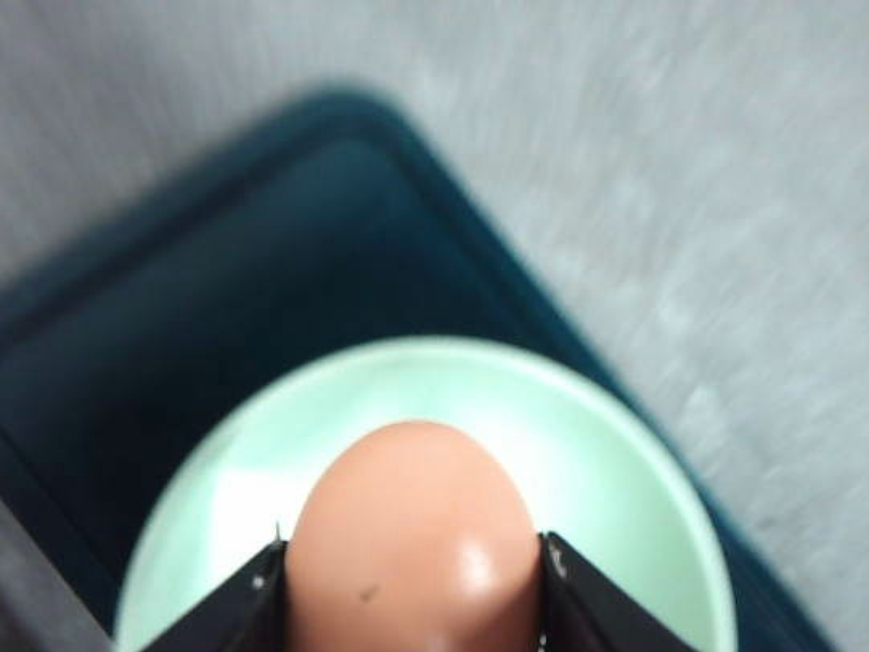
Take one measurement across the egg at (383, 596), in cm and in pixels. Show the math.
Physical size ≈ 4.0 cm
Edges: (286, 596), (538, 596)
Size in the image = 538 - 286 = 252 px
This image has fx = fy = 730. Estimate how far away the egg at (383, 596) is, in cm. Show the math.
Distance = focal length * physical size / size in the image = 730 * 4.0 / 252 = 11.6 cm
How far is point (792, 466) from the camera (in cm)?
24.8
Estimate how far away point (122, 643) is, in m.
0.155
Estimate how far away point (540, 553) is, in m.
0.119
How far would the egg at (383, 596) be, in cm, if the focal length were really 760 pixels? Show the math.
Distance = focal length * physical size / size in the image = 760 * 4.0 / 252 = 12.1 cm
